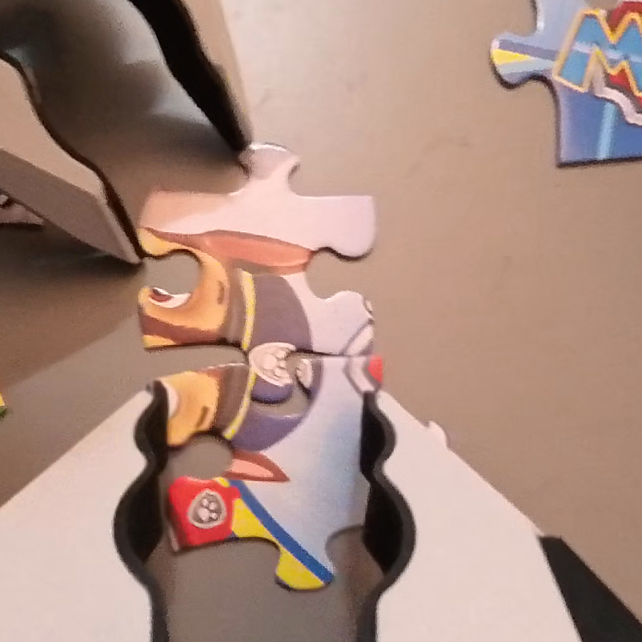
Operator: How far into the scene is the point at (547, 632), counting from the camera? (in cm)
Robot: 7.3 centimeters
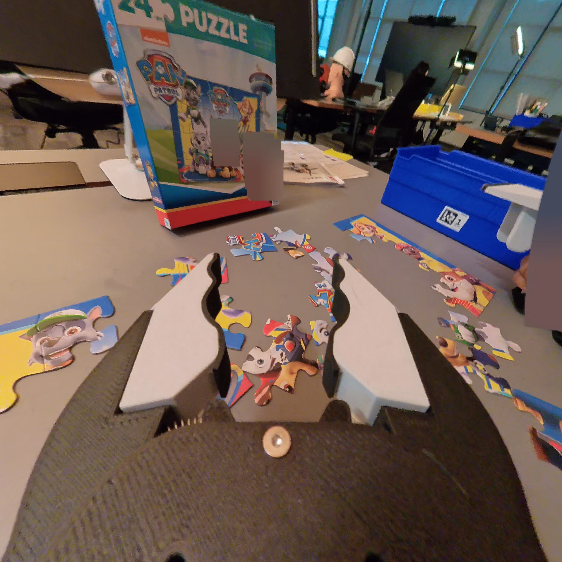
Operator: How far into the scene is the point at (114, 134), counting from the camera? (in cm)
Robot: 249.6 centimeters
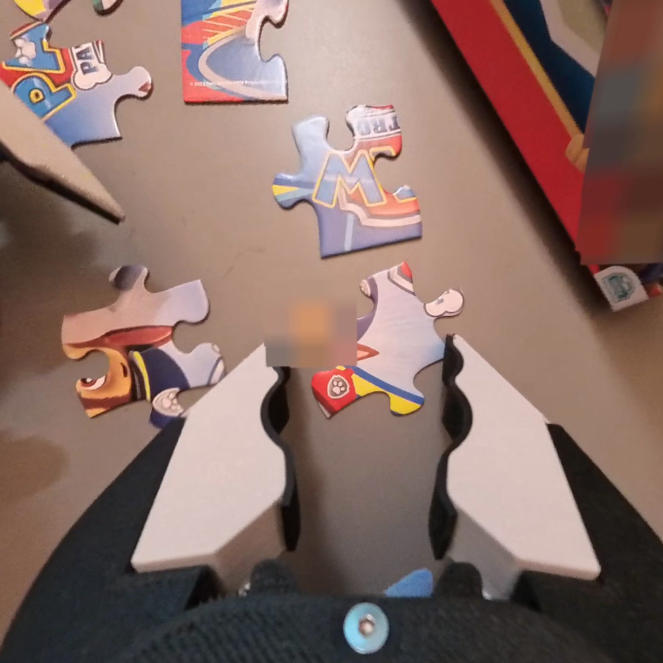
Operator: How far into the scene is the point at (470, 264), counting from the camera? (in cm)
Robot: 15.5 centimeters
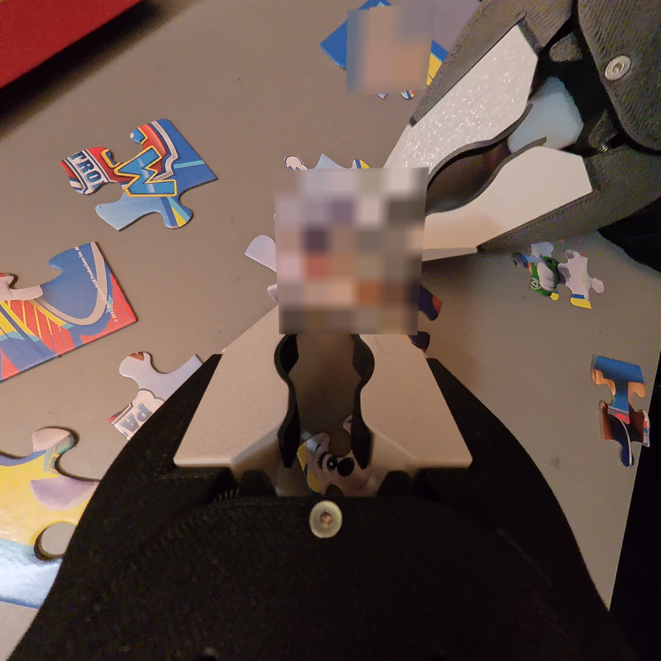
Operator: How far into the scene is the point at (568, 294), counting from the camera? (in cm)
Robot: 20.7 centimeters
